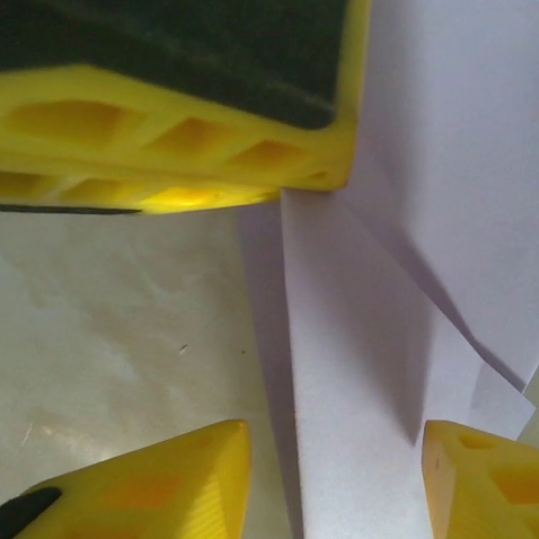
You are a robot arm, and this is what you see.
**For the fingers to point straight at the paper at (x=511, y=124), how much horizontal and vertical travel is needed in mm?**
Move the gripper 54 mm right and 55 mm up.

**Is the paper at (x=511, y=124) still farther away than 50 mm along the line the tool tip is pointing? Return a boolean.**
True

